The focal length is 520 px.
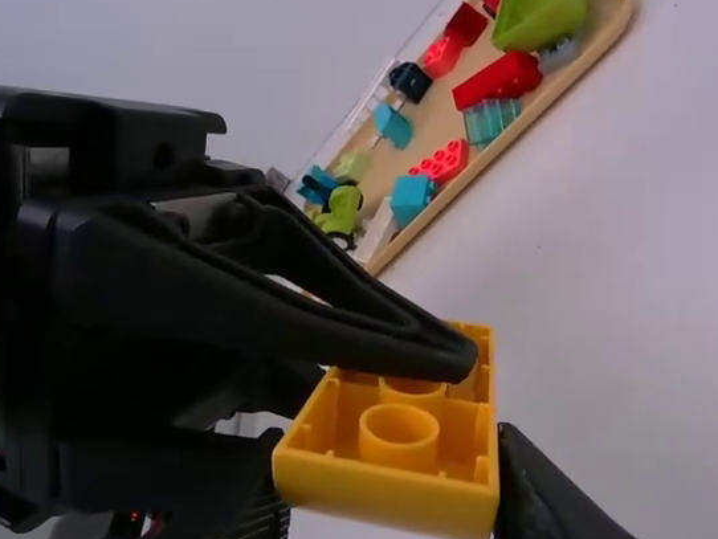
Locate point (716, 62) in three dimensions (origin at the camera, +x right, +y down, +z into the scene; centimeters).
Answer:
(19.4, -11.2, 26.9)

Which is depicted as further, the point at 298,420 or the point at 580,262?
the point at 580,262

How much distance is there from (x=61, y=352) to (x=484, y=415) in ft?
0.267

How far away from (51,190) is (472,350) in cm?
9.2

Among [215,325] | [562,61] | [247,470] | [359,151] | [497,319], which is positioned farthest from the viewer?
[359,151]

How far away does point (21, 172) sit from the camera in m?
0.105

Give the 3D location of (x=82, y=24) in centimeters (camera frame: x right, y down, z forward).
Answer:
(-35.3, -31.4, 67.4)

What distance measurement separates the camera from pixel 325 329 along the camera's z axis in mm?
97

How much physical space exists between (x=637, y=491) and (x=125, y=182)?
0.211 meters

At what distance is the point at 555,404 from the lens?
24.8 cm

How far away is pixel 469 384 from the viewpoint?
0.343 ft

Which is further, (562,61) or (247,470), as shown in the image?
(562,61)

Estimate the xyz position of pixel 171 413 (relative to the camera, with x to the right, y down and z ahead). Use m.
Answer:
(-0.042, 0.032, 0.118)

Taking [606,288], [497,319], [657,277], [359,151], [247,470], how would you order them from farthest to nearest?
[359,151]
[497,319]
[606,288]
[657,277]
[247,470]

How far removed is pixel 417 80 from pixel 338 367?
1.657 ft

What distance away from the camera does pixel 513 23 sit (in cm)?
39.9

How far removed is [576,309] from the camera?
265 mm

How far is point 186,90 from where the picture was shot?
73.3 cm

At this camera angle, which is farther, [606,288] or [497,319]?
[497,319]

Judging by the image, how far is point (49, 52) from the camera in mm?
691

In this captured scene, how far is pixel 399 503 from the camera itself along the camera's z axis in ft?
0.240

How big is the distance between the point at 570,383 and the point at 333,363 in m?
0.187

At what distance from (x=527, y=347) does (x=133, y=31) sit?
0.661 metres
